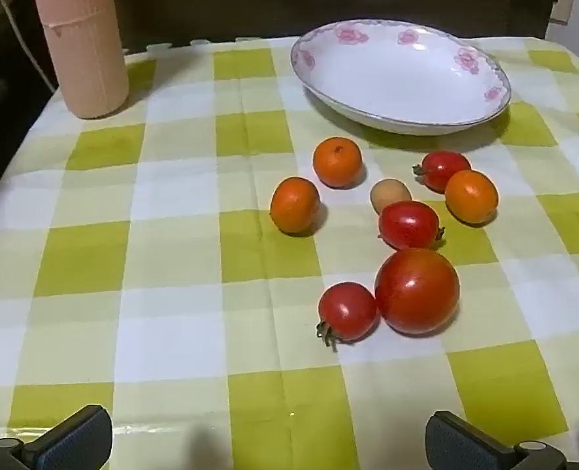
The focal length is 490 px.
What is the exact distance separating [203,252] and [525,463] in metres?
0.23

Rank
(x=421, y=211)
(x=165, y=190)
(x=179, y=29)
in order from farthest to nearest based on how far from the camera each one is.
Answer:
(x=179, y=29), (x=165, y=190), (x=421, y=211)

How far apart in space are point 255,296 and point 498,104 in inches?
9.93

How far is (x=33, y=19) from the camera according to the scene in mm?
430

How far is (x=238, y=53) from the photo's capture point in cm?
46.1

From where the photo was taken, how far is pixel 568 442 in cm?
20.3

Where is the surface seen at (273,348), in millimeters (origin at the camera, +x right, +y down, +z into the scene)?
(-8, 57, 242)

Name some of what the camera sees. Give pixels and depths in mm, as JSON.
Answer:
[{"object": "orange", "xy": [471, 196], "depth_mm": 295}, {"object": "pale tan fruit", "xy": [387, 196], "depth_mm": 297}]

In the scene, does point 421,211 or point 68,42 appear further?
point 68,42

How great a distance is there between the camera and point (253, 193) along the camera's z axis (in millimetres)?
323

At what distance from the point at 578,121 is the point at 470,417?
1.072 ft

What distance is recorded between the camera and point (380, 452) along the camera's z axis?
0.667 ft

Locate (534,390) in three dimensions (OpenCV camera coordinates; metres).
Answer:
(0.130, 0.077, 0.225)

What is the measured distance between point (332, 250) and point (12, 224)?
0.700ft

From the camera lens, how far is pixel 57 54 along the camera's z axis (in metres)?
0.34

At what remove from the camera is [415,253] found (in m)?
0.24

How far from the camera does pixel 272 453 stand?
0.20 m

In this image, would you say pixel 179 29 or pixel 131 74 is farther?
pixel 179 29
